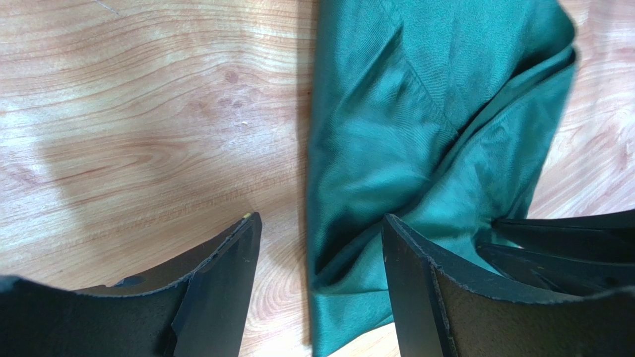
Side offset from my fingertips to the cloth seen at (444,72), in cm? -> Right 7.8 cm
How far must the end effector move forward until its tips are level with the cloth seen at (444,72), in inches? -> Around 4.2 in
